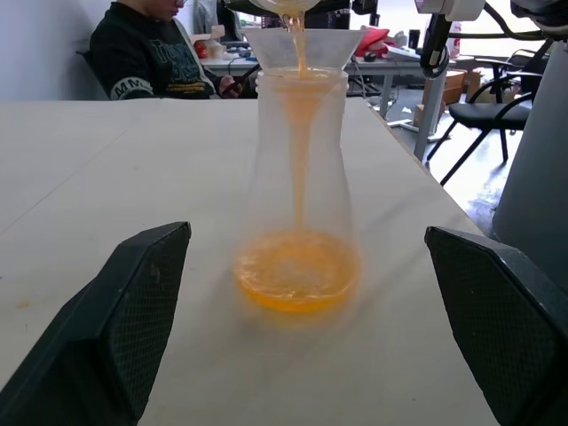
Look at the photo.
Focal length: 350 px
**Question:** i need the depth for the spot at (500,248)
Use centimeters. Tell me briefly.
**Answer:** The distance between the lens and the spot at (500,248) is 7.7 cm.

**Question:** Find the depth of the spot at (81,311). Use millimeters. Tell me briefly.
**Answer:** The depth of the spot at (81,311) is 60 mm.

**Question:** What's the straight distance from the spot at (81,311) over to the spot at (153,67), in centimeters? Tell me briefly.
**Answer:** Going straight from the spot at (81,311) to the spot at (153,67) covers 111.7 cm.

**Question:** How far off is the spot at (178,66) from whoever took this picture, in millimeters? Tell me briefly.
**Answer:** The spot at (178,66) has a depth from the camera of 1095 mm.

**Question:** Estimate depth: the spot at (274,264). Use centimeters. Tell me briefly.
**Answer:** The distance from the camera to the spot at (274,264) is 24.0 cm.

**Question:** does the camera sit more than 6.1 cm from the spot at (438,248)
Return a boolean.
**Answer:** true

